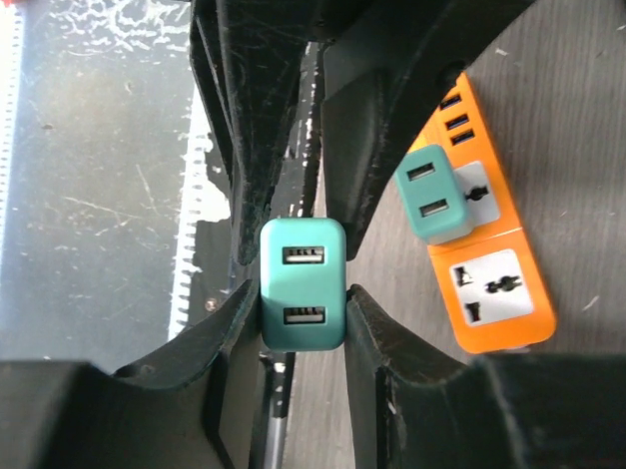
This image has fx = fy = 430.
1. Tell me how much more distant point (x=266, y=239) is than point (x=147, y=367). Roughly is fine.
By about 5 cm.
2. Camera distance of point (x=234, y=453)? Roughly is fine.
It's 9 cm away.
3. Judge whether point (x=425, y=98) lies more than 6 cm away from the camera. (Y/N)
Y
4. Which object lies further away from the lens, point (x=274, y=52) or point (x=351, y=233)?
Looks like point (x=351, y=233).
